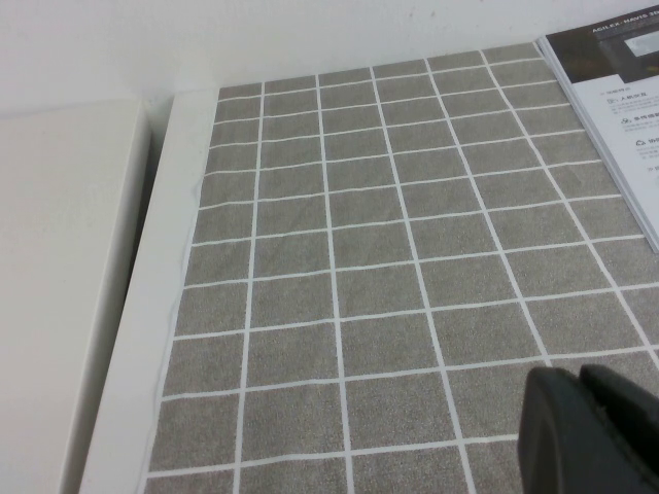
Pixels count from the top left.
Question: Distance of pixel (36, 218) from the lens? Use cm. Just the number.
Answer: 43.9

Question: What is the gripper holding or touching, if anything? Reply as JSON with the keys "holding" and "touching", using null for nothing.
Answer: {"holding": null, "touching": null}

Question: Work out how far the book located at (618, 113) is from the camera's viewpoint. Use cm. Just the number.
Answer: 43.9

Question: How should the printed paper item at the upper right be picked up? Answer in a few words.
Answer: Gently by an edge, without creasing it.

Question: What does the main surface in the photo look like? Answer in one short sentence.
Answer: It is a grey, fabric-like surface marked with a grid of white lines.

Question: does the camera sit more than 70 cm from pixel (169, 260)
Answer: no

